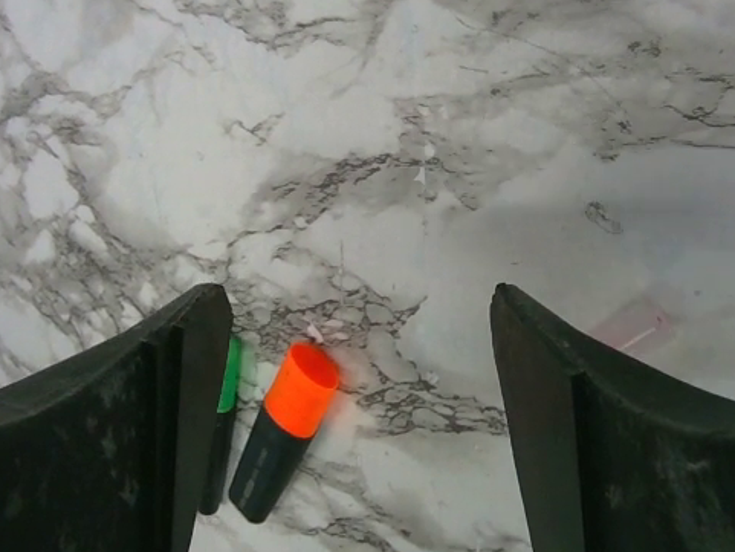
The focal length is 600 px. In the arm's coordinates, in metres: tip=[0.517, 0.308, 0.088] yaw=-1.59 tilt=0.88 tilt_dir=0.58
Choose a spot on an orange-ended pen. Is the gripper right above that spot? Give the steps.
Orange-ended pen: pixel (281, 431)
Where the gripper would land: (473, 249)
Offset right in the picture ≈ -0.079 m
Offset up in the picture ≈ -0.086 m
Picture right, in the arm's axes = (cos(yaw), sin(yaw)) = (cos(-1.59), sin(-1.59)) = (-0.019, -1.000)
Picture up, in the arm's axes = (-sin(yaw), cos(yaw)) = (1.000, -0.019)
Move = offset right × picture right + offset up × picture up = -0.079 × (-0.019, -1.000) + (-0.086) × (1.000, -0.019) = (-0.084, 0.081) m
Goal = tip + move = (0.517, 0.308) + (-0.084, 0.081) = (0.433, 0.389) m
Length of the move = √((-0.084)² + 0.081²) = 0.117 m
Lined up (within 0.02 m)? 0.117 ≥ 0.02, so no
